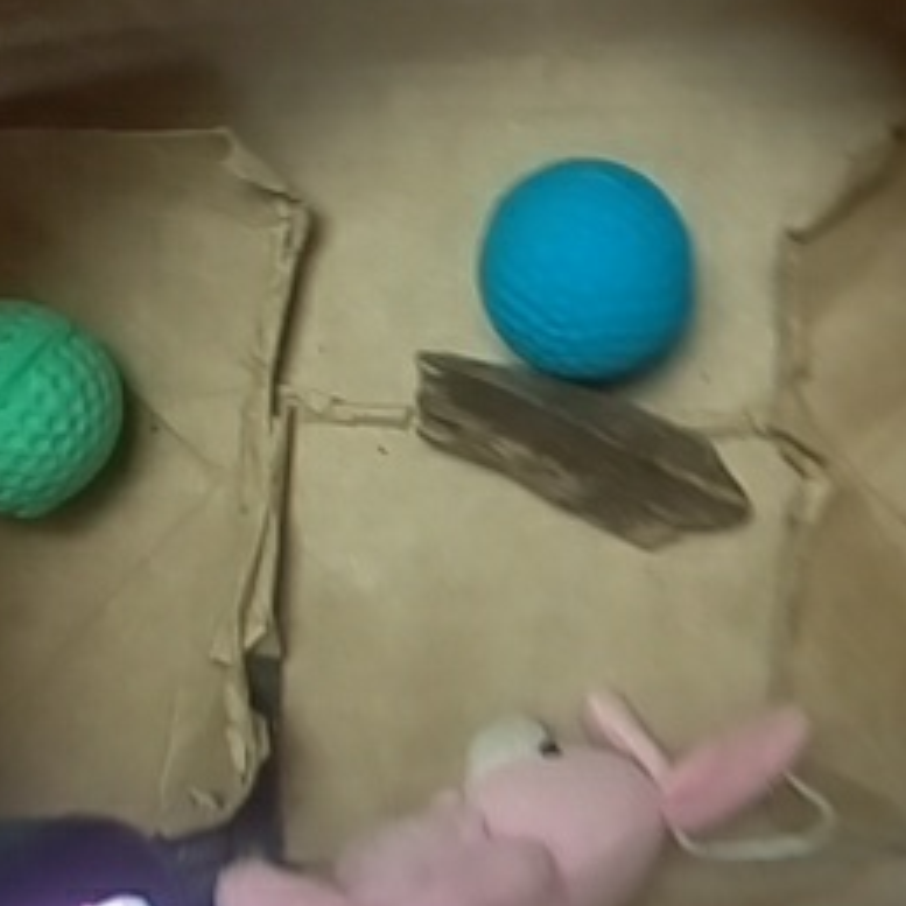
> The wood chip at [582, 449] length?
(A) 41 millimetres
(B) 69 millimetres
(B)
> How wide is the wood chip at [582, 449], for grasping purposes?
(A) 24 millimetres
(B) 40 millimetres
(A)
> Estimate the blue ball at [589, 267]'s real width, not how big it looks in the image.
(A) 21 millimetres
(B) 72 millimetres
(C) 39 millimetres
(C)
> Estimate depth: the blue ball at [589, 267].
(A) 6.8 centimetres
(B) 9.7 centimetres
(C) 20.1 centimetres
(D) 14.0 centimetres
(C)
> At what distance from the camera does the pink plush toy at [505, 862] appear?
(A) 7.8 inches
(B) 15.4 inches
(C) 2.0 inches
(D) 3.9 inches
(A)
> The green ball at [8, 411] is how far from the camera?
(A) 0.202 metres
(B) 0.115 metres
(A)
